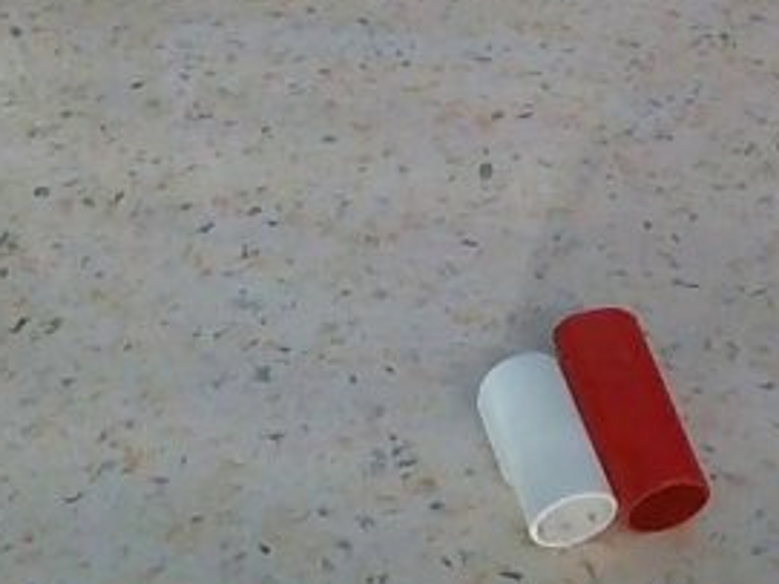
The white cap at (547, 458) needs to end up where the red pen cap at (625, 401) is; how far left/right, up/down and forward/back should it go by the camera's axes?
13 millimeters right, 9 millimeters up, 6 millimeters forward
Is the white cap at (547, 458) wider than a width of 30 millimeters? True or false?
False
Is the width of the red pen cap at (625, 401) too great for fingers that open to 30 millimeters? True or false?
False
